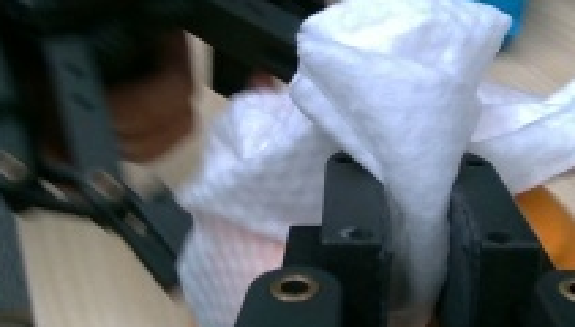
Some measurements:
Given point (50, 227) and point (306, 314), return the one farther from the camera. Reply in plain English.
Point (50, 227) is more distant.
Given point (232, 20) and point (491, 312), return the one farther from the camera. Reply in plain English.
Point (232, 20) is more distant.
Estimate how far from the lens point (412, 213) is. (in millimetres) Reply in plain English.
Maybe 86 mm.
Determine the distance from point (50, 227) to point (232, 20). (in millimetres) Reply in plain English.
Somewhere around 194 mm.
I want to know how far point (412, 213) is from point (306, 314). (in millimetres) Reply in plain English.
~29 mm
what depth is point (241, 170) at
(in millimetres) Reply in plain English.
96 mm, roughly.
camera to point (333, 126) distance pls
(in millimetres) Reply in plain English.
Estimated at 89 mm.
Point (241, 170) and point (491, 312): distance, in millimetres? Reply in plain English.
Straight line: 44 mm.
